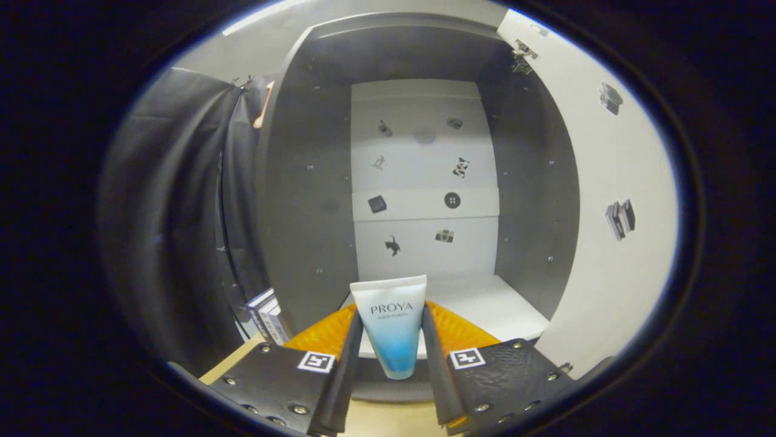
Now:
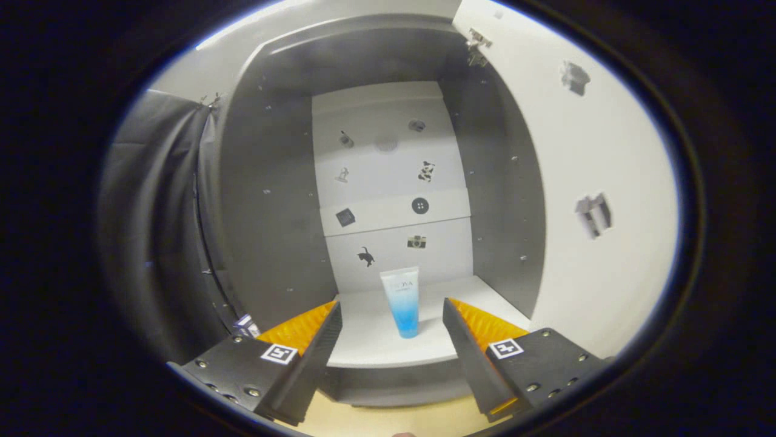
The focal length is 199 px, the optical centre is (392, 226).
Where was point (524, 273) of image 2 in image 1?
[549, 274]
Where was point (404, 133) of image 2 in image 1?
[442, 128]
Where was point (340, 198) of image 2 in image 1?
[374, 185]
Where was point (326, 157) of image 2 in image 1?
[363, 143]
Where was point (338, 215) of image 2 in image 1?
[370, 201]
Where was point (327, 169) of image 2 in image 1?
[363, 155]
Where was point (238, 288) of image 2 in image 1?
[269, 263]
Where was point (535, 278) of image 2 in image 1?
[558, 279]
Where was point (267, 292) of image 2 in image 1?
[297, 271]
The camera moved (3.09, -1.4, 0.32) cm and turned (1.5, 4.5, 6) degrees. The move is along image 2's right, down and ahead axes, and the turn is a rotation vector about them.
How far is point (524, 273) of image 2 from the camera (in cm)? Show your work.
In image 1: (549, 274)
Lens distortion: too large to triangulate
Depth by eye ≈ 23.2 cm
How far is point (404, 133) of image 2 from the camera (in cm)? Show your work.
In image 1: (442, 128)
Lens distortion: too large to triangulate
Depth by eye ≈ 42.7 cm
